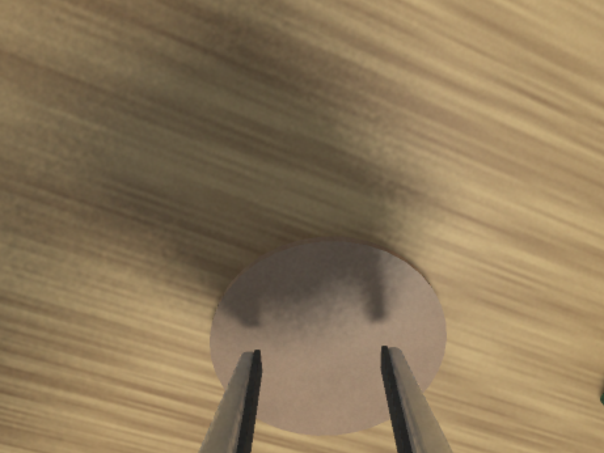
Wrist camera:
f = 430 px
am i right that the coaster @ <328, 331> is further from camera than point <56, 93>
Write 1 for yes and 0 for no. 1
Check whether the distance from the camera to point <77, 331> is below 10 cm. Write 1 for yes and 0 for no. 0
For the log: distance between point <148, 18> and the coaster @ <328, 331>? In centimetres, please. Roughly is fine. Close to 12 cm.
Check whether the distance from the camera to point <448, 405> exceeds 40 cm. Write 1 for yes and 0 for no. 0
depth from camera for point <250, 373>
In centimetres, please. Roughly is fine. Point <250, 373> sits about 13 cm away.
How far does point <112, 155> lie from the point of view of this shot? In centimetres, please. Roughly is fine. Approximately 14 cm.
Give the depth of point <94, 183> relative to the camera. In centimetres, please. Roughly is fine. 14 cm.
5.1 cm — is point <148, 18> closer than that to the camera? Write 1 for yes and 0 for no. 0
